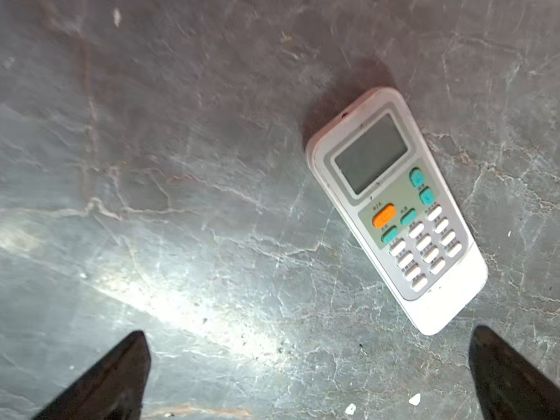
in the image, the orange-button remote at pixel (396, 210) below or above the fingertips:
above
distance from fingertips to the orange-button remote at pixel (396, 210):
3.6 in
